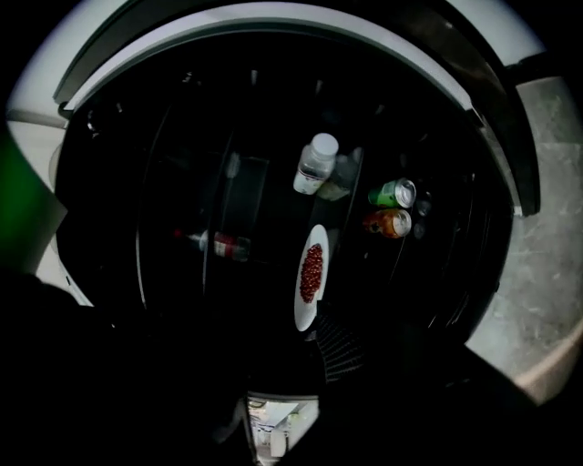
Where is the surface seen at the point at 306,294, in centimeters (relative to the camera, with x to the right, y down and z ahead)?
(1.9, 8.3, 18.0)

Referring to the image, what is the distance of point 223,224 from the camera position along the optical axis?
1.178 ft

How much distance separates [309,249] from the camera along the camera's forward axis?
20.9 cm

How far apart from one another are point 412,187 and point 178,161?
624 millimetres

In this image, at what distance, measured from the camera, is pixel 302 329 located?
0.482ft

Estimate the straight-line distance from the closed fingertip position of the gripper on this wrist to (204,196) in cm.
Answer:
38.2

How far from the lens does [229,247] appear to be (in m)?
0.321

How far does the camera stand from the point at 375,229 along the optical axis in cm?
28.3

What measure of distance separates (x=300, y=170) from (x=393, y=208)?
205mm

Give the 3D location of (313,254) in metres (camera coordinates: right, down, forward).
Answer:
(0.029, 0.028, 0.183)

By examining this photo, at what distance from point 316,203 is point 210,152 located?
32.9 centimetres

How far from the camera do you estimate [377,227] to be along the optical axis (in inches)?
10.85

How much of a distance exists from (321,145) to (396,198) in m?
0.186

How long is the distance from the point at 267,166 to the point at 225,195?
0.138 m

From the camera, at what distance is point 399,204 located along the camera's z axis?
236 millimetres

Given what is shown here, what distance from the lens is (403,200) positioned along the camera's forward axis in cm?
23.1

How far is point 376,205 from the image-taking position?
0.310 m

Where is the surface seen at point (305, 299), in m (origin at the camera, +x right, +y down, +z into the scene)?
(0.018, 0.093, 0.183)

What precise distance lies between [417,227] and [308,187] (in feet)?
0.854

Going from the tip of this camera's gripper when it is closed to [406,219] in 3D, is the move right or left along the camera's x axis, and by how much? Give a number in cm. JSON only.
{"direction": "right", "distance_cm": 23.8}

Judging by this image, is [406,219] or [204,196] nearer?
[406,219]
